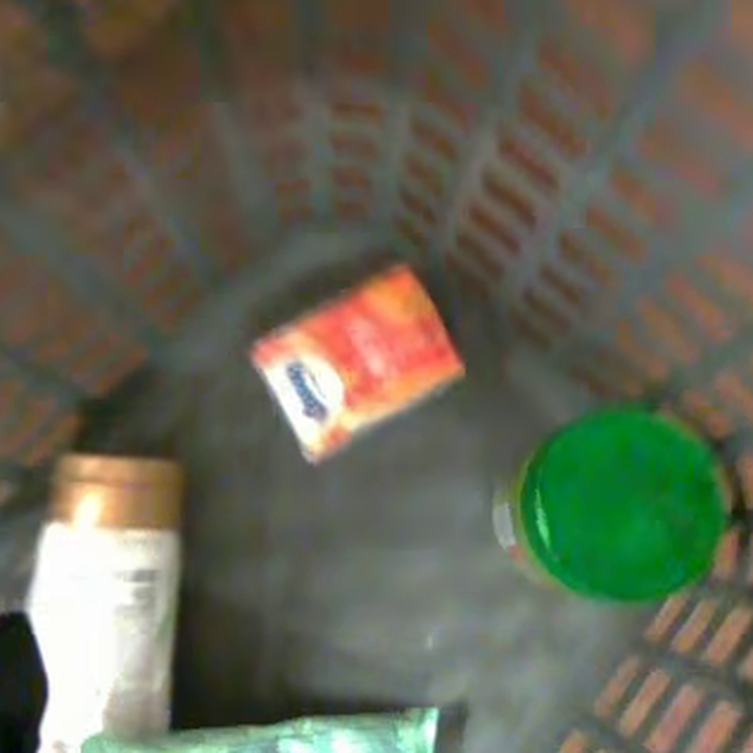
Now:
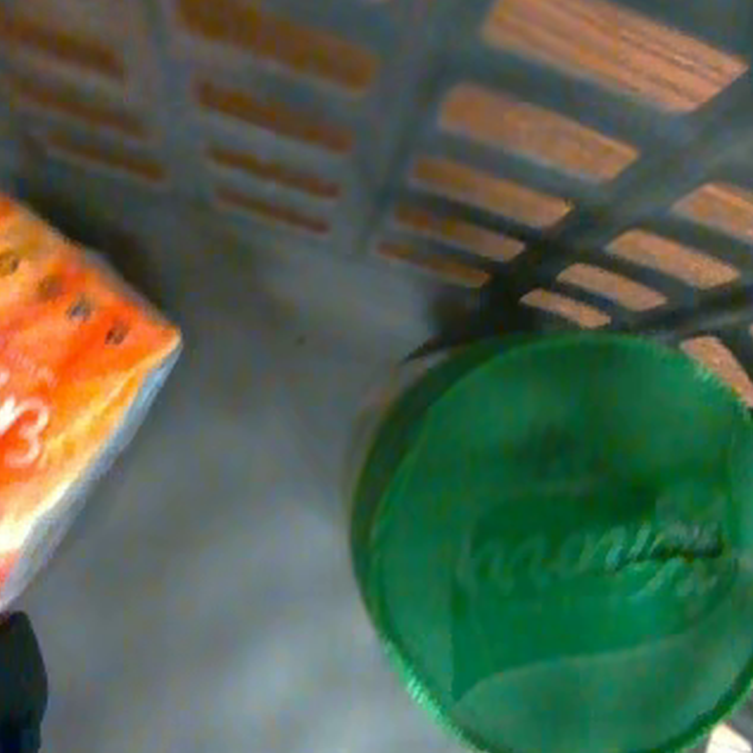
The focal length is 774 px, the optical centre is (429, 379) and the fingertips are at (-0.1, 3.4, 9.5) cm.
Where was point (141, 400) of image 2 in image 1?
[432, 393]
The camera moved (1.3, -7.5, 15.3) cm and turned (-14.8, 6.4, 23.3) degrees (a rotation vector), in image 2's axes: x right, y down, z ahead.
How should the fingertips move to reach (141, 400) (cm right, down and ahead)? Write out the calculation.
Same point in image 1: (432, 393)
Lens distortion: small
With the camera's turn undone = (432, 393) rotated by (14.8, -6.4, -23.3) degrees = (310, 210)
Disparity in y = 210 - 400 = -190 px
Pixels from centre = 210 - 379 = -169 px
Depth = (focal length * move down - pixels from centre * move ahead) / disparity = (774 * (-7.5) - (-169) * 15.3) / (-190) = (-5805 - (-2585.7)) / (-190) = -3219.3 / (-190) = 16.9 cm
Right of the camera = (x - centre x) * depth / focal length = (141 - 429) * 16.9 / 774 = -6.3 cm
Down from the camera = (y - centre y) * depth / focal length = (400 - 379) * 16.9 / 774 = 0.5 cm
Offset = (right, down, depth) - fingertips = (-6.3, 0.5, 16.9) - (-0.1, 3.4, 9.5) = (-6.2, -2.9, 7.4) cm
Between the fingers? no
